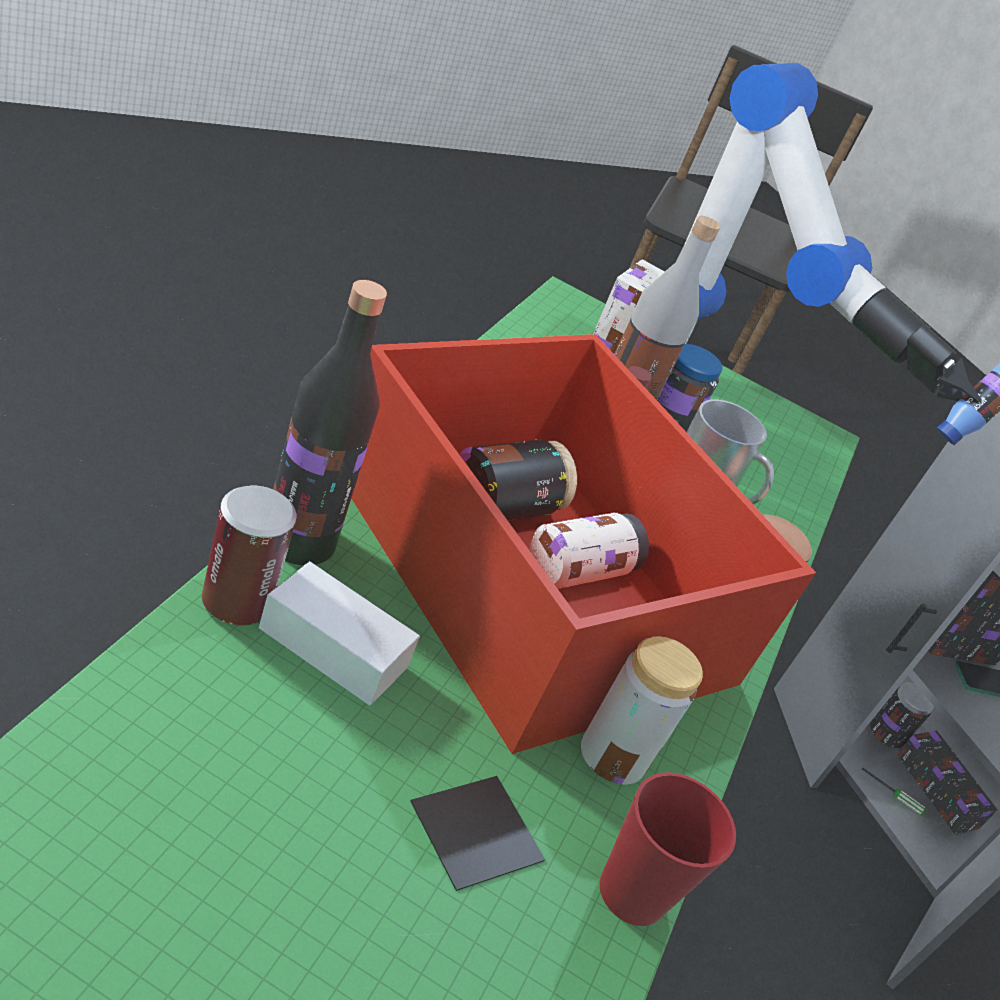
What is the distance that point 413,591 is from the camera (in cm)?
115.3

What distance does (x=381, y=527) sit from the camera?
46.95 inches

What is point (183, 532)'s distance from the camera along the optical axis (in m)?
2.266

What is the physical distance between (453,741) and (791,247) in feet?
8.215

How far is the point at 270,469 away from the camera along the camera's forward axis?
2.493 metres

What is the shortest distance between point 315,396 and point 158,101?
2.937 metres

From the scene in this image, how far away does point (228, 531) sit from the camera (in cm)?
98.6

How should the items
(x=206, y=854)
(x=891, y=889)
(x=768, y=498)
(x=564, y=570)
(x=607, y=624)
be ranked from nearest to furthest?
1. (x=206, y=854)
2. (x=607, y=624)
3. (x=564, y=570)
4. (x=768, y=498)
5. (x=891, y=889)

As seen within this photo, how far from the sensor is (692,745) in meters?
1.121

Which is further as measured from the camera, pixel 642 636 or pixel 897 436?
pixel 897 436

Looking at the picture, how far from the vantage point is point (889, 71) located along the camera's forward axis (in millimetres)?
4397

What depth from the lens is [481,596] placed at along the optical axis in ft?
3.448

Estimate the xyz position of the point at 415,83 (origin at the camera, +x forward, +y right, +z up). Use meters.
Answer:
(3.916, -0.290, 1.432)

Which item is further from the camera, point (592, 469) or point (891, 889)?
point (891, 889)

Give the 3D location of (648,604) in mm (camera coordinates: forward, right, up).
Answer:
(993, 129, -91)

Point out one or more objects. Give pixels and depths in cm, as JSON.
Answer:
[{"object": "bottle", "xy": [331, 431], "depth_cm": 103.5}, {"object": "box", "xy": [338, 632], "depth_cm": 102.3}]

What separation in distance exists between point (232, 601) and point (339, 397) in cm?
20.8

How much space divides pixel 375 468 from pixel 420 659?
0.215m
